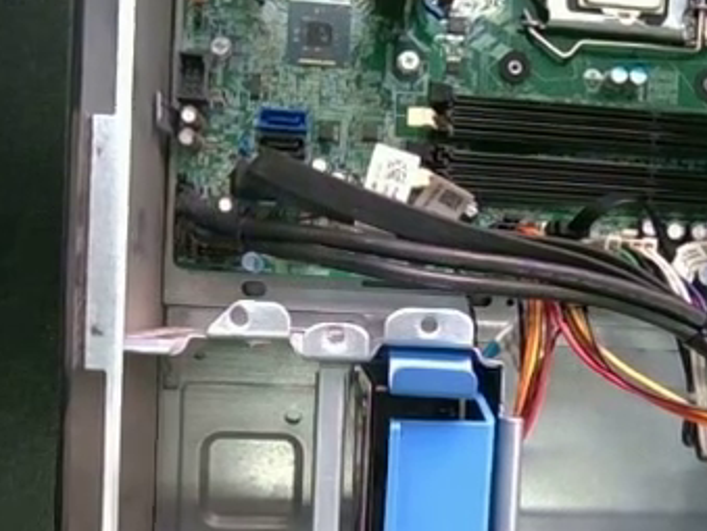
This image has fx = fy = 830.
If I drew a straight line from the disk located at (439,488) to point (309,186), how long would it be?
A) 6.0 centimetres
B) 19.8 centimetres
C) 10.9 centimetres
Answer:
C
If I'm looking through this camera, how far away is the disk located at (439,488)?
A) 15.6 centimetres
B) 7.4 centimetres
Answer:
A
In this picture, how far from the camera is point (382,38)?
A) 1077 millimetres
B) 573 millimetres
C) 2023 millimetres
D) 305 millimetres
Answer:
D
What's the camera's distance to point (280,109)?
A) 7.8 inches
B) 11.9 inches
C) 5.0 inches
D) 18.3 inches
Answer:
B
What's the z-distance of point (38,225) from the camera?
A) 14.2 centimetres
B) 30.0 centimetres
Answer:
A
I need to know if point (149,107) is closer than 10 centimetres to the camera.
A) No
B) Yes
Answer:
A
